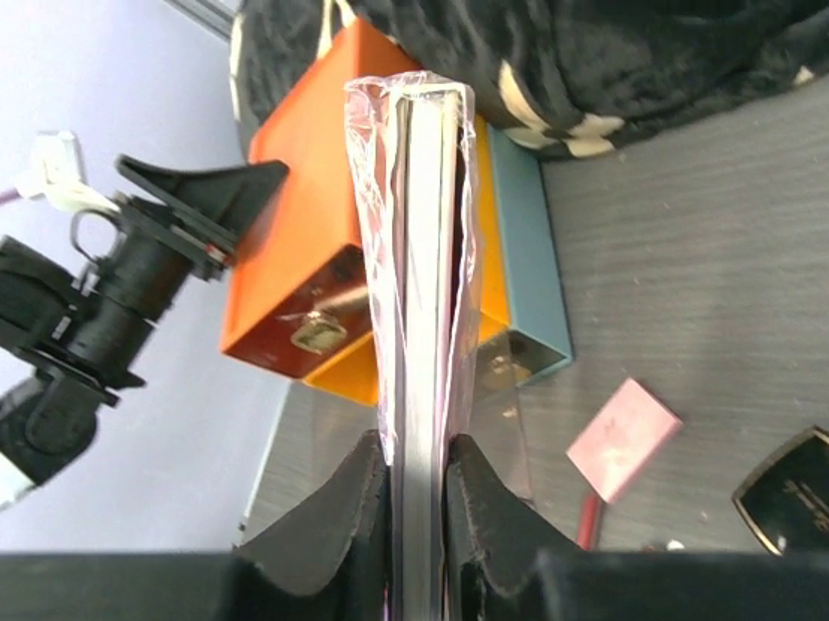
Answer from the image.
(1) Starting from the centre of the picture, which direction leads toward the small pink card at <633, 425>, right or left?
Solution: right
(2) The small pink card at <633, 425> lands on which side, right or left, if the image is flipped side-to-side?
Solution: left
